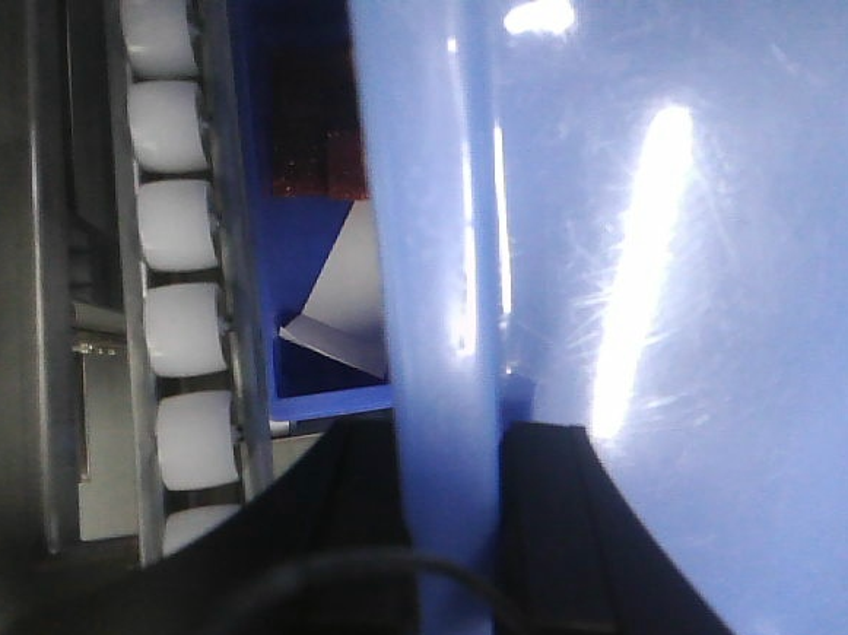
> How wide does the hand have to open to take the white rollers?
About 0.025 meters
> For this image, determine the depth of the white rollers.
About 0.244 meters
